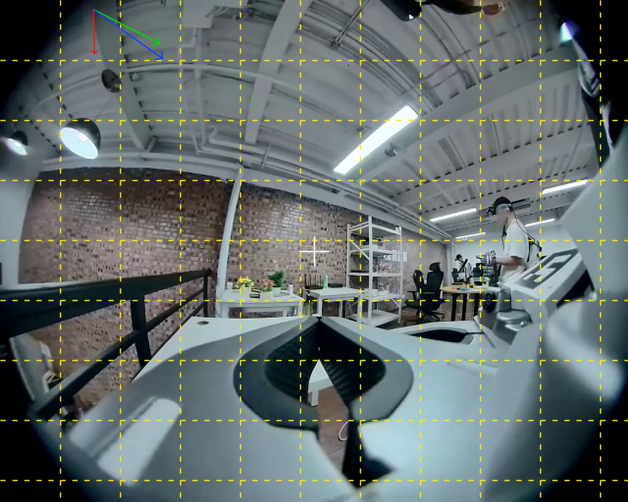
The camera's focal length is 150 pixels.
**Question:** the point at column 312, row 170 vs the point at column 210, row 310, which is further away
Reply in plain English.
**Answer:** The point at column 312, row 170 is the farther one.

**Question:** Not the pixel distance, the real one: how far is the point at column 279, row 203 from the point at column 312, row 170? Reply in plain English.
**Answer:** Roughly 71 cm in a straight line.

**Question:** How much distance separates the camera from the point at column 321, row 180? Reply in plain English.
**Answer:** 221 cm.

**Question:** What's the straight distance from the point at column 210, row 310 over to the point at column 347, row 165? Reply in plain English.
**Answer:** Close to 254 cm.

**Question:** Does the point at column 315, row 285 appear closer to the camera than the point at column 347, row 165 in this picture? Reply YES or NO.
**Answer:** NO

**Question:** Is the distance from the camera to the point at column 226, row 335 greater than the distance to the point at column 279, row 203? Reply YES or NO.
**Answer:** NO

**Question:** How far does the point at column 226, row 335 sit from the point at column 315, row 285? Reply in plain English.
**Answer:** Close to 186 cm.

